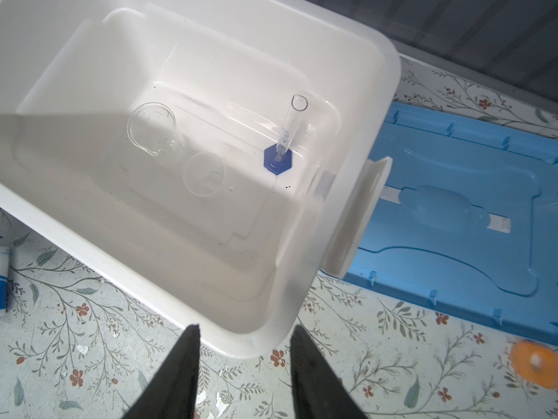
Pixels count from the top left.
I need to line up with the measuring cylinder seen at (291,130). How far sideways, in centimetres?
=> right by 5.0 cm
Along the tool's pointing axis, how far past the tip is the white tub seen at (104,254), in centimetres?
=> 6.0 cm
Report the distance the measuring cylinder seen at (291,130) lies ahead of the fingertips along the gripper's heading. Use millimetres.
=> 189 mm
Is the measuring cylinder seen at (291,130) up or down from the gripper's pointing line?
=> up
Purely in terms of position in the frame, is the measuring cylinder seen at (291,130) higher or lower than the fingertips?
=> higher
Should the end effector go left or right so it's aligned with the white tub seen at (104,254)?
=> left
